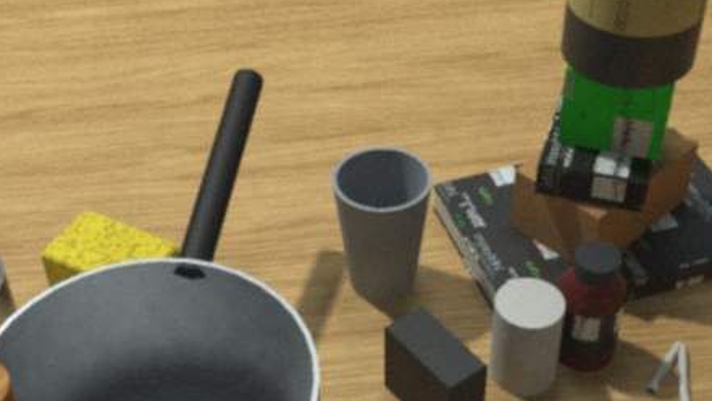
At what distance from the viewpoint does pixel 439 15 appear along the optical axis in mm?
1144

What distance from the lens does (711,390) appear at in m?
0.791

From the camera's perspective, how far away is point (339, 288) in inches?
34.19

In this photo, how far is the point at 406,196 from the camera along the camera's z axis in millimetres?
850

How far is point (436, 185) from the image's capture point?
91.9 cm

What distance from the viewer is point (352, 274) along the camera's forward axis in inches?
33.51

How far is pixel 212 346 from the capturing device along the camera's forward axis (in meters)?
0.772
